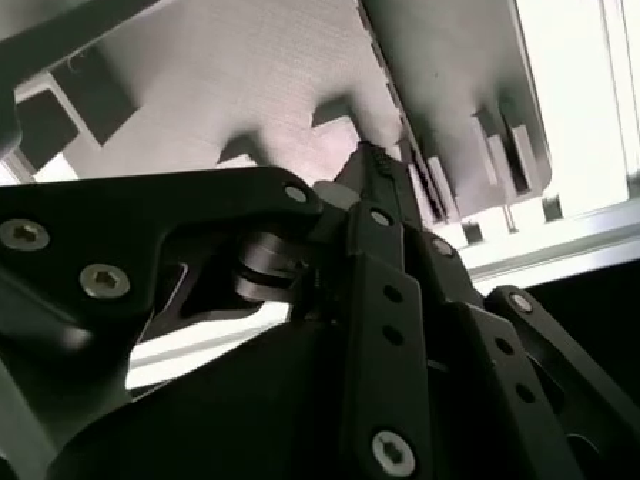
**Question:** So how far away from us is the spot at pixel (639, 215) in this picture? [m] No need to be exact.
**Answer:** The depth is 0.27 meters.

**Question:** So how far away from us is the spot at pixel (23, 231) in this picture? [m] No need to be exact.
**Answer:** The depth is 0.08 meters.

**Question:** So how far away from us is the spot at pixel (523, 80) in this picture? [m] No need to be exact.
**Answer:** The depth is 0.23 meters.

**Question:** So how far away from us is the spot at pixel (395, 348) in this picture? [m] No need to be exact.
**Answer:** The depth is 0.08 meters.

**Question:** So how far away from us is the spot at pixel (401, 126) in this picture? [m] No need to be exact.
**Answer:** The depth is 0.25 meters.

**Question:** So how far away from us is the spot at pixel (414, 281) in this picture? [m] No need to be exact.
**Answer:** The depth is 0.10 meters.

